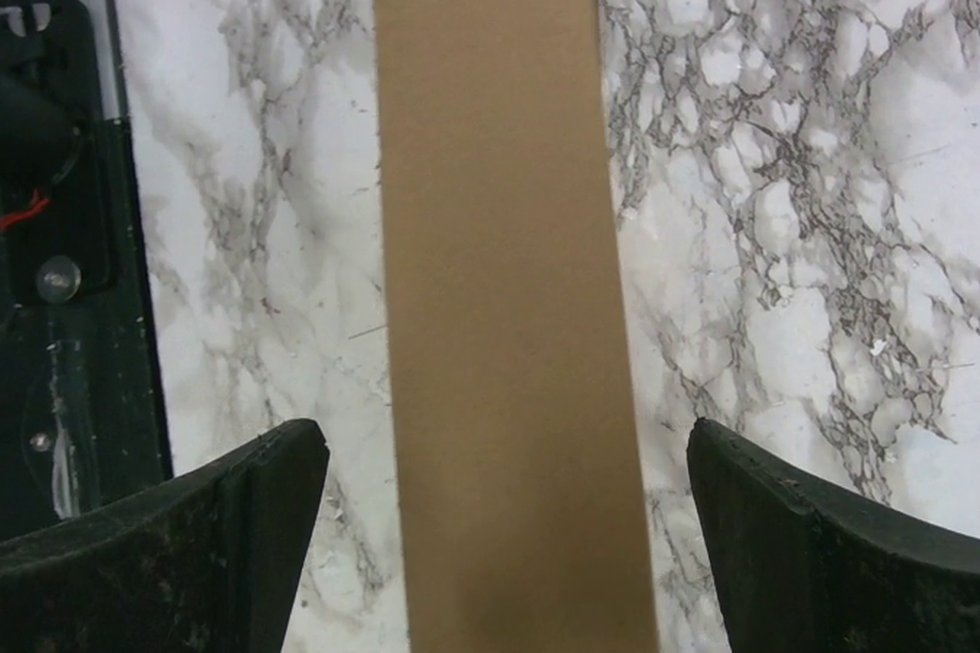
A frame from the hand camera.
Q: How far ahead of the fingertips is the box at (x=517, y=364), measured along the gripper's pointing direction?
A: Projected onto the approach axis, the distance from the fingertips to the box at (x=517, y=364) comes to 16mm.
Q: What is the lateral distance, with direction, from the gripper tips to the box at (x=517, y=364)?
A: For the fingers to line up with the box at (x=517, y=364), the hand should shift 3mm to the right.
